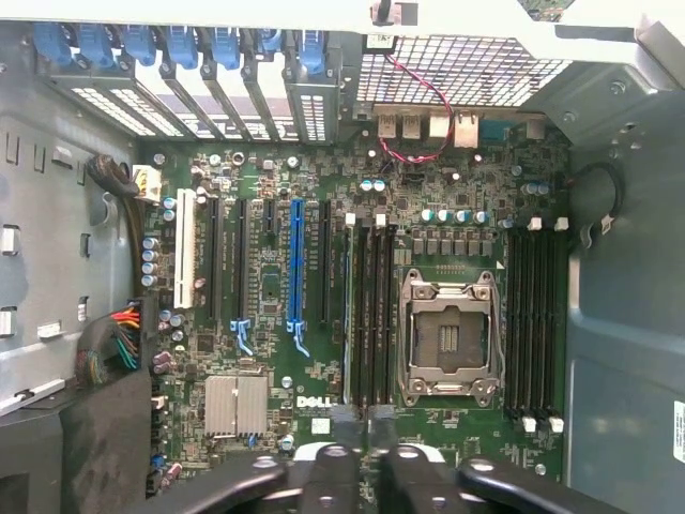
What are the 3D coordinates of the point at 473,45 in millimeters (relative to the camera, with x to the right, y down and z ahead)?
(66, -108, 209)

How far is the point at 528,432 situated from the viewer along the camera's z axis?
324mm

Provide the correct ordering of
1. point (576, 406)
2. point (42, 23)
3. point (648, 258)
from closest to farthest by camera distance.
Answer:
1. point (42, 23)
2. point (648, 258)
3. point (576, 406)

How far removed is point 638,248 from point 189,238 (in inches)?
11.78

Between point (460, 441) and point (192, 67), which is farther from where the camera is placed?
point (460, 441)

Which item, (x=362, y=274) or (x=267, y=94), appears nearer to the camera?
(x=267, y=94)

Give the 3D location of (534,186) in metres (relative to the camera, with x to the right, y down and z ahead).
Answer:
(0.148, -0.058, 0.321)

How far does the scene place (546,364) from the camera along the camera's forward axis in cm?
32.2

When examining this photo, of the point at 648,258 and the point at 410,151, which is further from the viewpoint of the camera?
the point at 410,151

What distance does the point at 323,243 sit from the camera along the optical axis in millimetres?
316

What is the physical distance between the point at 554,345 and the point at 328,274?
183mm

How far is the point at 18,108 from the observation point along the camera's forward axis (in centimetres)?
20.1

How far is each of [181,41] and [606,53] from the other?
19.6 centimetres

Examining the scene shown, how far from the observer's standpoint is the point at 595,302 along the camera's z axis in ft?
0.977

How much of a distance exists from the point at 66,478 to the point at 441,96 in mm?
296

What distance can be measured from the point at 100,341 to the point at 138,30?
0.173 m

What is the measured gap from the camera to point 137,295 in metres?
0.317

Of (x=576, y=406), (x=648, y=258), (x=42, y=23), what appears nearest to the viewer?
(x=42, y=23)

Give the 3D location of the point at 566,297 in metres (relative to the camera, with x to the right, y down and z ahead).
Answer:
(0.176, 0.027, 0.326)

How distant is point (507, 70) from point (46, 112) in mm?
251

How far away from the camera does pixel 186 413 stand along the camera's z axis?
12.50 inches

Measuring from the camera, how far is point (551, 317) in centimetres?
32.3

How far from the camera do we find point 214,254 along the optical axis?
31.1 centimetres
